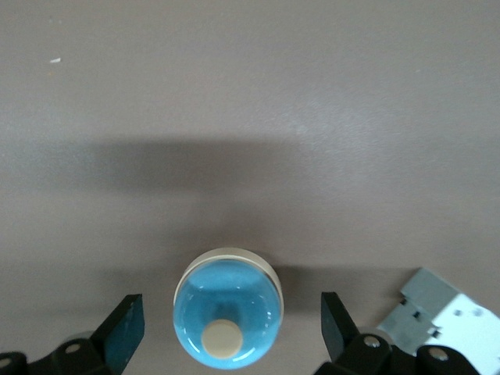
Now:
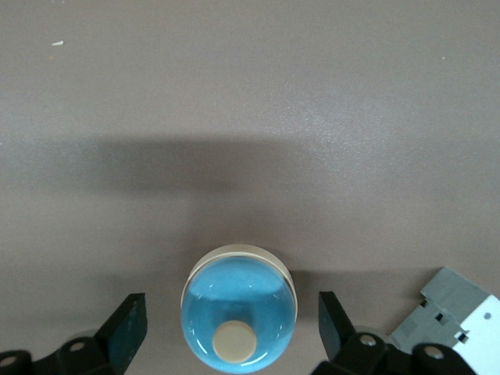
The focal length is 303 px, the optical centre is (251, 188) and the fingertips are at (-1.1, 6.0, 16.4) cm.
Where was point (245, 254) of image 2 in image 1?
[235, 256]
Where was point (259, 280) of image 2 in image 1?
[247, 281]
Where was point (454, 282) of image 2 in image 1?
[430, 281]
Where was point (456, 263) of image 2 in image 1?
[433, 264]
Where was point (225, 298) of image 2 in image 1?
[214, 299]
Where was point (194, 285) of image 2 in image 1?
[185, 286]
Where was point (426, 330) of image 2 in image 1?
[404, 326]
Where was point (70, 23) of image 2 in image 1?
[66, 38]
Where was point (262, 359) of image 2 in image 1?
[249, 356]
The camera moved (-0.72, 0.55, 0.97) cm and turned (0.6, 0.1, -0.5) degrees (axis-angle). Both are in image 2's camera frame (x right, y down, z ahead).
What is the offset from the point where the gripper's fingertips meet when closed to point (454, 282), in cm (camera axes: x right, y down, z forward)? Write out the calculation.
In image 1: (430, 281)
Lens distortion: small
Corrected for the turn = (430, 281) rotated by (-0.6, -0.1, 0.5) degrees = (429, 286)
Shift in x = 429 - 454 = -25 px
Pixels from centre = 429 - 251 = 178 px
Depth = (focal length * move right - pixels from centre * move ahead) / shift = (303 * (-0.72) - 178 * 0.97) / (-25) = (-218.16 - 172.66) / (-25) = -390.82 / (-25) = 15.6 cm
Right of the camera ≈ 10.6 cm
Down from the camera ≈ 4.9 cm
From the fingertips = (right, down, depth) - fingertips = (10.6, 4.9, 15.6) - (-1.1, 6.0, 16.4) = (11.7, -1.1, -0.8) cm
Between the fingers? no
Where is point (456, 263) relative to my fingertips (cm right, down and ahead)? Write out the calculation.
In image 1: (433, 264)
Lens distortion: small
Corrected for the turn = (433, 264) rotated by (-0.6, -0.1, 0.5) degrees = (432, 269)
Shift in x = 432 - 456 = -24 px
Pixels from centre = 432 - 251 = 181 px
Depth = (focal length * move right - pixels from centre * move ahead) / shift = (303 * (-0.72) - 181 * 0.97) / (-24) = (-218.16 - 175.57) / (-24) = -393.73 / (-24) = 16.4 cm
Right of the camera = (x - centre x) * depth / focal length = (456 - 251) * 16.4 / 303 = 11.1 cm
Down from the camera = (y - centre y) * depth / focal length = (263 - 188) * 16.4 / 303 = 4.1 cm
From the fingertips = (right, down, depth) - fingertips = (11.1, 4.1, 16.4) - (-1.1, 6.0, 16.4) = (12.2, -1.9, 0.0) cm
Between the fingers? no
